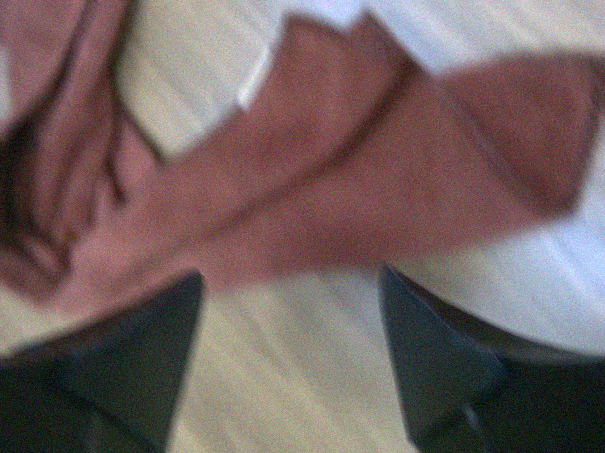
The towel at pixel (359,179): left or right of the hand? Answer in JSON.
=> {"answer": "right"}
